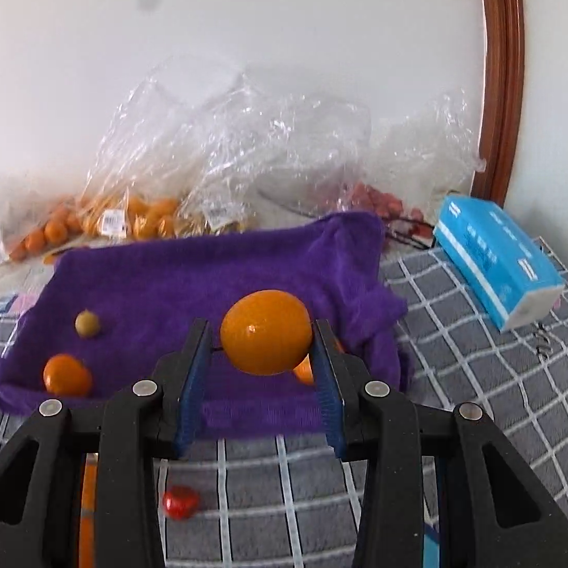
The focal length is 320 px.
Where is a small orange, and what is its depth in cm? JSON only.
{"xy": [268, 330], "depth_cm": 9.8}
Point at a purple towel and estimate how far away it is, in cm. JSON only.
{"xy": [146, 293], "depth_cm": 33.0}
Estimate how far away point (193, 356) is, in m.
0.093
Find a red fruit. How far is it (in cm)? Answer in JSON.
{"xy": [181, 501], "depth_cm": 14.6}
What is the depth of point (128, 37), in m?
0.371
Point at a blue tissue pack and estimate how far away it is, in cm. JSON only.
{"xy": [515, 281], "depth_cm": 21.6}
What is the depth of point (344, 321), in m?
0.265
